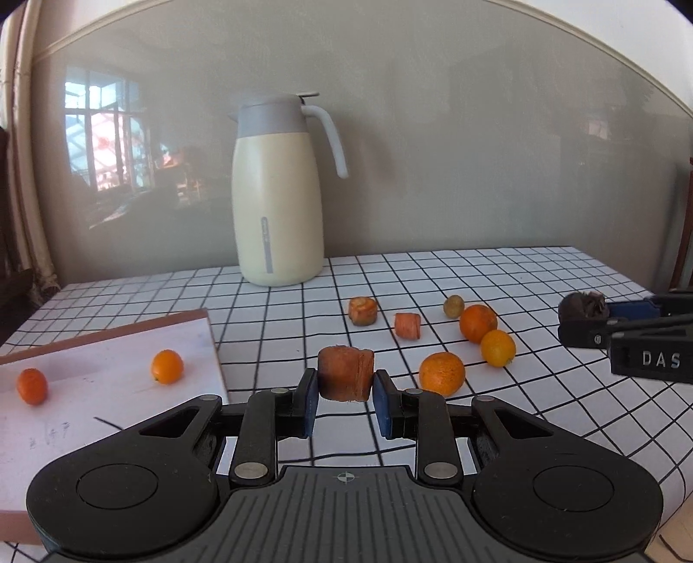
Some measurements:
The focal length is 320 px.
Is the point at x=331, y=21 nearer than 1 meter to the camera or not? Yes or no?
yes

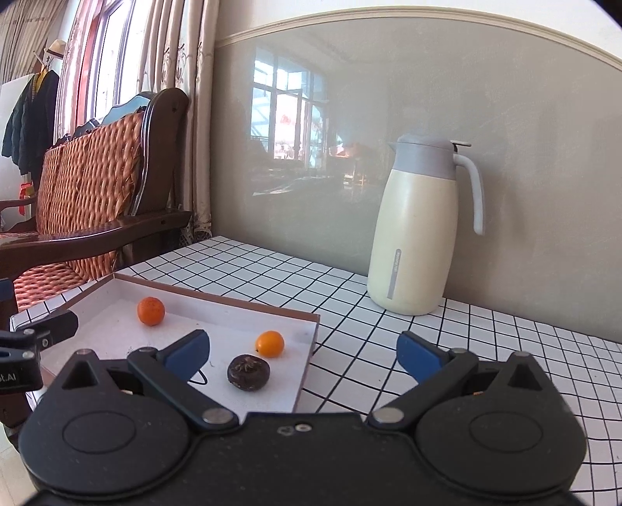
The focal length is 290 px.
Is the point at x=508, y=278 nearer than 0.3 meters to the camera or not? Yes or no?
no

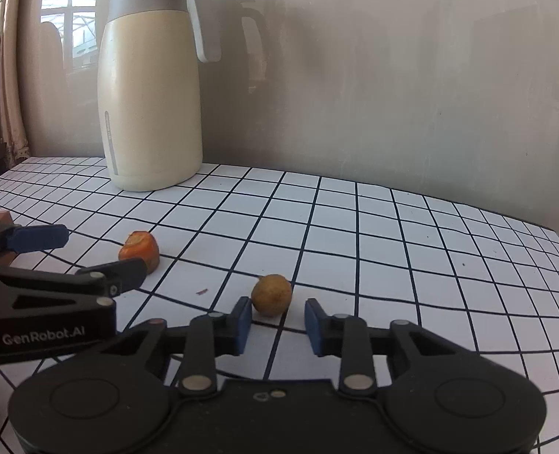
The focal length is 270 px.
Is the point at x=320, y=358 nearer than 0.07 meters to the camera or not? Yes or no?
no

